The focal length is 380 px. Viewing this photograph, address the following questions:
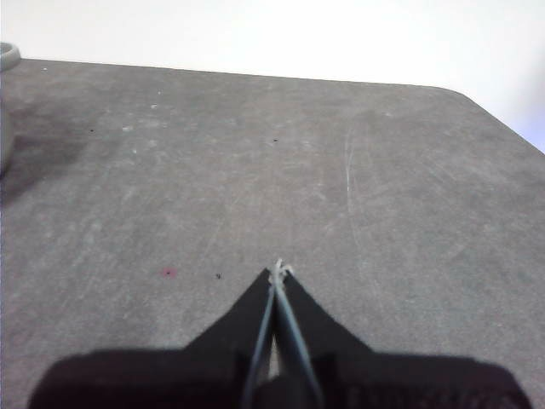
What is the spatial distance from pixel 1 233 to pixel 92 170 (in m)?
0.108

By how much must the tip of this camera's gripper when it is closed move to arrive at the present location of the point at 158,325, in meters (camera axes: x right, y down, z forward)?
(-0.077, 0.053, 0.114)

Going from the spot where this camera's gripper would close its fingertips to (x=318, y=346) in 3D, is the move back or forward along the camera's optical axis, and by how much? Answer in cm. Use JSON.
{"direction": "back", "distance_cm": 5.2}

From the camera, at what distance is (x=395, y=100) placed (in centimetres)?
67.2

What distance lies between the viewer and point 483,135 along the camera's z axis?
57.4 cm

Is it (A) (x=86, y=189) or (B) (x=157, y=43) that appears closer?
(A) (x=86, y=189)

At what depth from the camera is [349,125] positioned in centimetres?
55.7

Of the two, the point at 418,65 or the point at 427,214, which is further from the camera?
the point at 418,65

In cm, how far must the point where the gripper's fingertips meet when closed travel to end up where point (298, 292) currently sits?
2.4

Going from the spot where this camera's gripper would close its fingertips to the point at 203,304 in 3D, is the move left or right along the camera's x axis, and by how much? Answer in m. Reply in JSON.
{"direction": "left", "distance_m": 0.052}

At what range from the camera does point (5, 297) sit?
253 mm

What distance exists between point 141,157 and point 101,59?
0.362 meters

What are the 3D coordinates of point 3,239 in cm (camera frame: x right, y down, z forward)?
(-21.3, 2.8, 29.8)

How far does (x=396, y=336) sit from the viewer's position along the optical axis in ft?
0.851

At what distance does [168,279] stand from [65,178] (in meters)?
0.176

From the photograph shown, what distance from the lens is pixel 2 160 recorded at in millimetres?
340

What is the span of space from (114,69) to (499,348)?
678mm

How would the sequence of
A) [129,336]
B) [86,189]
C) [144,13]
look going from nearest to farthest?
[129,336] < [86,189] < [144,13]

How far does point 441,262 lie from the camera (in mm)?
327

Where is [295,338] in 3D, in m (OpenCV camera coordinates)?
(0.004, 0.031, 0.089)

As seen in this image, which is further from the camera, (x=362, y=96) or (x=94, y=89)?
(x=362, y=96)

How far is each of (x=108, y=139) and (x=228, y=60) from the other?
32.1 cm

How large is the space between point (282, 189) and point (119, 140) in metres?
0.207

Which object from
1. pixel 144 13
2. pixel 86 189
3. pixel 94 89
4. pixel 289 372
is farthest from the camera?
pixel 144 13

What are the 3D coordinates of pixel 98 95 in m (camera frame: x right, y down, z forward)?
(-0.262, -0.157, 0.560)

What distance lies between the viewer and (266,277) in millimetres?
119

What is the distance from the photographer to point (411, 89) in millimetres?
731
